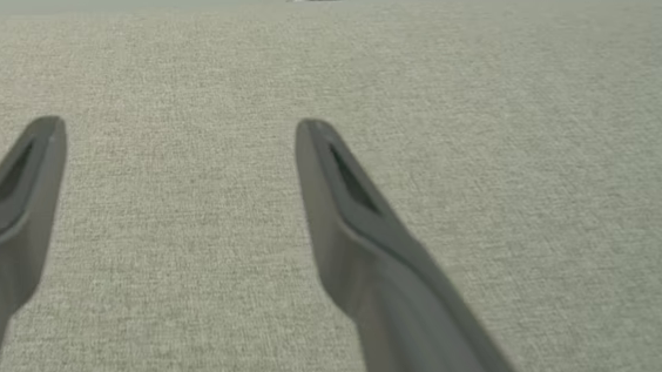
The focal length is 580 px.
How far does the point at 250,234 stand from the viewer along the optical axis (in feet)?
0.804

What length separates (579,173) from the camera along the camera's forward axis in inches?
12.03

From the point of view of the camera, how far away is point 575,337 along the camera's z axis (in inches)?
9.39

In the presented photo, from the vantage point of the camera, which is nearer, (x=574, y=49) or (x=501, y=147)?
(x=501, y=147)

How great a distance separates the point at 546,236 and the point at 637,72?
0.174 metres

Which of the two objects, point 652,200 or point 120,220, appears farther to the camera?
point 652,200

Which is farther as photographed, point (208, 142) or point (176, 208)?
point (208, 142)

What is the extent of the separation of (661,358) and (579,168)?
0.316ft

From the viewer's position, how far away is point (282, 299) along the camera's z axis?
8.91 inches

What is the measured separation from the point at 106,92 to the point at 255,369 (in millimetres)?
183

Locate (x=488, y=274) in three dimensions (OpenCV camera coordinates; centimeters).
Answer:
(5.8, 3.2, 25.2)

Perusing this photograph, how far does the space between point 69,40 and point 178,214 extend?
19.3 centimetres

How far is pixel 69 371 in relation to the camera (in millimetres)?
190

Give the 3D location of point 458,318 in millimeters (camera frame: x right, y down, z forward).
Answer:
(14, 15, 76)

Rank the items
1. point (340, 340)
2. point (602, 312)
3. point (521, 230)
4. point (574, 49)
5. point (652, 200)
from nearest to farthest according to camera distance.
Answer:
1. point (340, 340)
2. point (602, 312)
3. point (521, 230)
4. point (652, 200)
5. point (574, 49)

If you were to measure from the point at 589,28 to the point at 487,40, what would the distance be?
8.0 cm

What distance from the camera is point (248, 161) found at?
0.910ft

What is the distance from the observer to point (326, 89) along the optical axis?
334 mm

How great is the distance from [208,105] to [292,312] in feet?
0.436

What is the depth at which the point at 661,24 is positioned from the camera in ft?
1.504

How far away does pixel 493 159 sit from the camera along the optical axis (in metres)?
0.304

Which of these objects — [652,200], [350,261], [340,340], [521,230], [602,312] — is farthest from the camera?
[652,200]

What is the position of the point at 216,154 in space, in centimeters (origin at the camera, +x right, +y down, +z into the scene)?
(-5.4, -1.5, 27.8)
